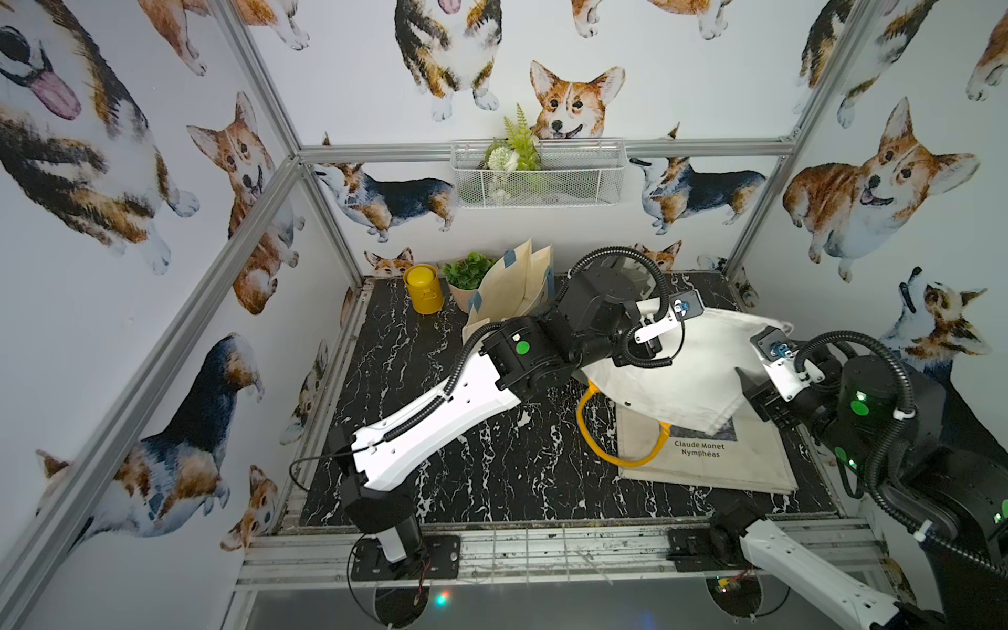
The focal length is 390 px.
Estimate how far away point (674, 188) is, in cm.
106.4
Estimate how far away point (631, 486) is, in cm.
83.9
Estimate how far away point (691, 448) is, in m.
0.87
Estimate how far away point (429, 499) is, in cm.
82.6
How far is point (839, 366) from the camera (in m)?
0.47
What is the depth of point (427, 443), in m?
0.41
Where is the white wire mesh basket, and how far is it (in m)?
(570, 174), 0.863 m
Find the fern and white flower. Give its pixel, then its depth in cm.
(507, 156), 84.0 cm
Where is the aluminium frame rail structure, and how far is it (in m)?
(610, 562), 0.754 m
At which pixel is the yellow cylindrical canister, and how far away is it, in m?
(426, 293), 1.081 m
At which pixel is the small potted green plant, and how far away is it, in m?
(464, 277), 1.045 m
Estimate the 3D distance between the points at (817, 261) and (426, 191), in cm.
98.0
